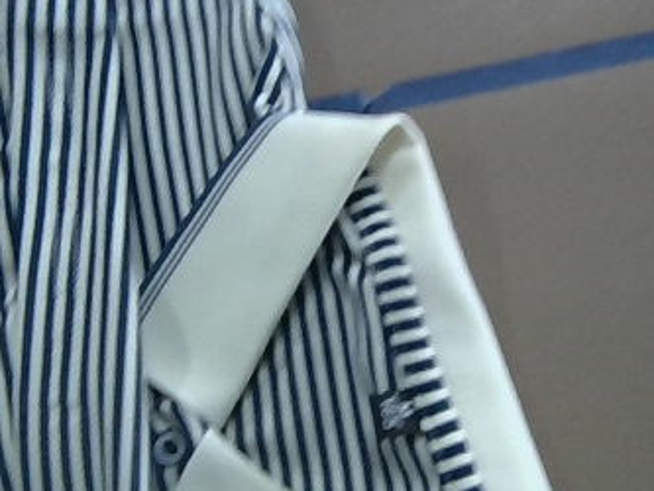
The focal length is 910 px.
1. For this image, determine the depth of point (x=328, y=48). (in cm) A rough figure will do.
31 centimeters
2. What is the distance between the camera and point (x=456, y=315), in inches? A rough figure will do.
11 inches
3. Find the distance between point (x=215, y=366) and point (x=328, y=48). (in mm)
113 millimeters
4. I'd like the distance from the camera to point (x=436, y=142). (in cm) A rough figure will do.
30 centimeters
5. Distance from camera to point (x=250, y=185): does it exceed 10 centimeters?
yes
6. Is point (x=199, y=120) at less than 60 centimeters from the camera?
yes
